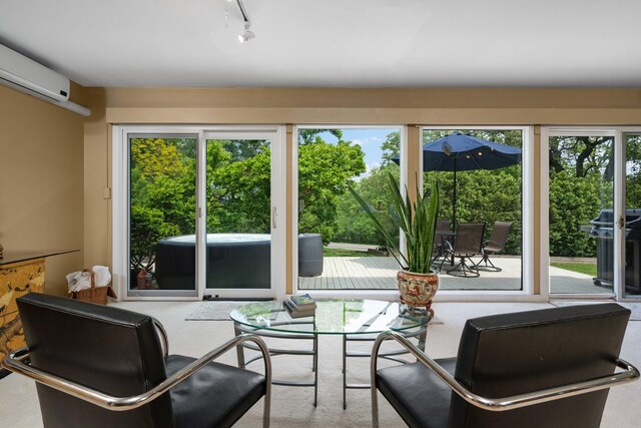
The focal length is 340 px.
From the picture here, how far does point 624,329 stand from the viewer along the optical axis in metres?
1.02

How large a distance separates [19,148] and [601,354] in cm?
427

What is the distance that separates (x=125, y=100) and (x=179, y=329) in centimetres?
267

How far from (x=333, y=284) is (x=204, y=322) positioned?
1550 mm

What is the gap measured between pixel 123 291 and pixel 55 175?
56.1 inches

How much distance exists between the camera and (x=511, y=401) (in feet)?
2.89

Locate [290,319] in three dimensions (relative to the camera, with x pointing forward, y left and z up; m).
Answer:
(1.99, 0.17, -0.61)

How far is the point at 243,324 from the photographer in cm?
187

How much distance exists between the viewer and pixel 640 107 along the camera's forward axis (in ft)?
12.9

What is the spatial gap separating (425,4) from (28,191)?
12.4 ft

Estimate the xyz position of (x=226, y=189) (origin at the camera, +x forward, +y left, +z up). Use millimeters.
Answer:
(4082, 1115, 286)

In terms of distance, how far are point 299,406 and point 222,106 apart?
10.6ft

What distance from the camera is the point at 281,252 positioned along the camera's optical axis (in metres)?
3.95

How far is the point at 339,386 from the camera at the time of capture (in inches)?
81.7

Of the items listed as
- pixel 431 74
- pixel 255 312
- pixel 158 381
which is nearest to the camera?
pixel 158 381

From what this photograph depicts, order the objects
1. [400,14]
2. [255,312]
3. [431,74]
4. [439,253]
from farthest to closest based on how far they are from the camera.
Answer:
[439,253] > [431,74] > [400,14] > [255,312]

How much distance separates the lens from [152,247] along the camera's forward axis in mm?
4043

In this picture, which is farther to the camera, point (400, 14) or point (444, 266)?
point (444, 266)

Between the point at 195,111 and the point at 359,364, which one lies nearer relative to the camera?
the point at 359,364

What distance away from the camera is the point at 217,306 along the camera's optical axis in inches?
146

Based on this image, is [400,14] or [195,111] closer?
[400,14]

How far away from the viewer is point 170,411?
1.01 metres

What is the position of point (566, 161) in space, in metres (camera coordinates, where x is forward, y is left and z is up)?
(4.09, -2.94, 0.62)
